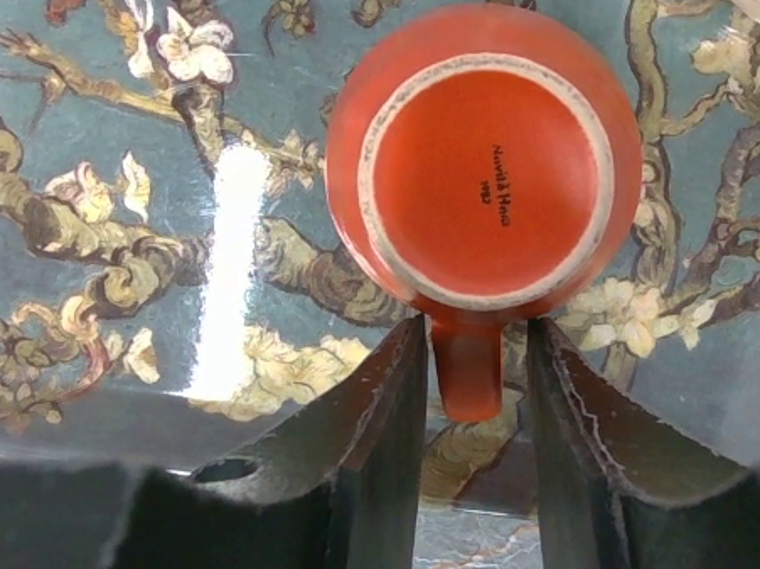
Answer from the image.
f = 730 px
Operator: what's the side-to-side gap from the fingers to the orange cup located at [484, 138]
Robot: Right by 2 mm
